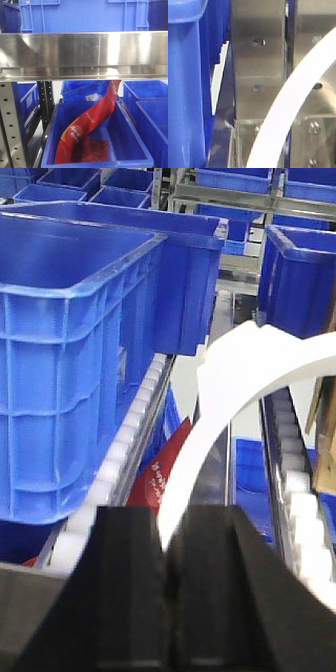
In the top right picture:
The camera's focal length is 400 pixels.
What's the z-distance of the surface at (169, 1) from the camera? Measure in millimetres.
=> 258
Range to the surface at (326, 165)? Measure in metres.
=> 0.430
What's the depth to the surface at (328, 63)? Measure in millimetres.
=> 109
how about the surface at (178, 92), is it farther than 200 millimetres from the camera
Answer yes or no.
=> yes
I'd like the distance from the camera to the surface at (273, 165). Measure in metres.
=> 0.101
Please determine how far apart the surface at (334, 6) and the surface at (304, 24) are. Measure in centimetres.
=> 3.1
